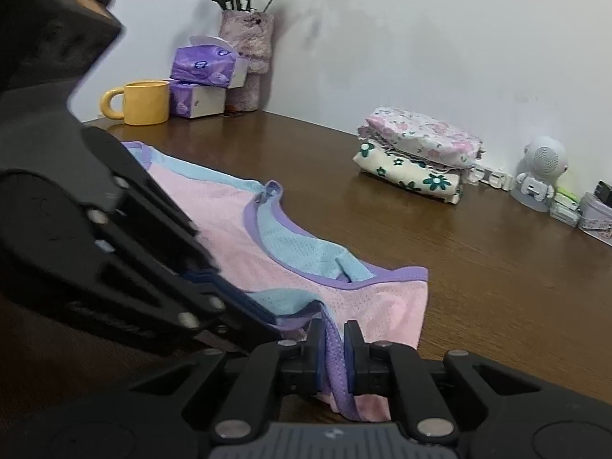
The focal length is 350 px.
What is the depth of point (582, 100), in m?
0.49
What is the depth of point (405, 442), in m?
0.05
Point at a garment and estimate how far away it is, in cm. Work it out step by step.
Location: (414, 175)
Edges: (356, 154), (461, 191)
Size in pixels = √((461 − 356)² + (191 − 154)²) = 111 px
True size ≈ 15.5 cm
Distance from the camera = focal length × true size / size in pixels = 350 × 15.5 / 111 = 48.9 cm
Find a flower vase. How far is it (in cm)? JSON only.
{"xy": [249, 31], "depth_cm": 63.2}
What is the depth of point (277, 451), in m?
0.05
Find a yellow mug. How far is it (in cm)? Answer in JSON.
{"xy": [146, 98], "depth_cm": 52.6}
